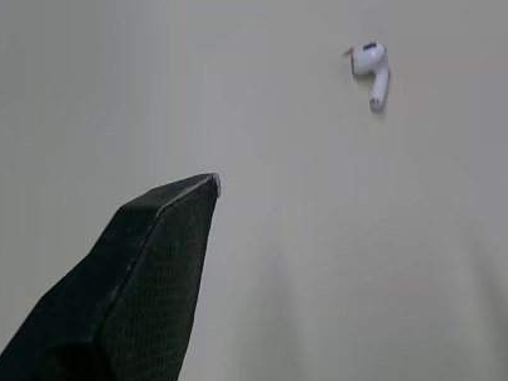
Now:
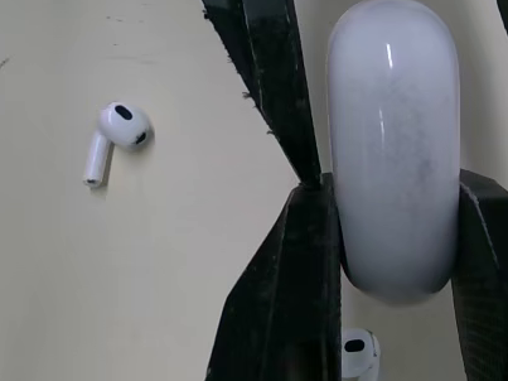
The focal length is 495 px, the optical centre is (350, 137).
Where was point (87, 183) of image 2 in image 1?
out of view
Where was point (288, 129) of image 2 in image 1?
moved
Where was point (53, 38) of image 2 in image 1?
out of view
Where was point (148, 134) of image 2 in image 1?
out of view
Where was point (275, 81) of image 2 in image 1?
moved
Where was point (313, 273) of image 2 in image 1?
on the gripper
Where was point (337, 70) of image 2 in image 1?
out of view
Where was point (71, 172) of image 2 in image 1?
out of view
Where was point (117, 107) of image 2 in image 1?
out of view
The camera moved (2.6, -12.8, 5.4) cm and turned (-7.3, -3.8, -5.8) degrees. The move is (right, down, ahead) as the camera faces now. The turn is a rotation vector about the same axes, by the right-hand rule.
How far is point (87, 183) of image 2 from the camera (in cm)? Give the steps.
Match in image 1: out of view, so can't triangulate
Depth ≈ 16.8 cm
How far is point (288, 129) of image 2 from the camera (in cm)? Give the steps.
Match in image 1: it moved, so can't triangulate
Depth ≈ 8.2 cm
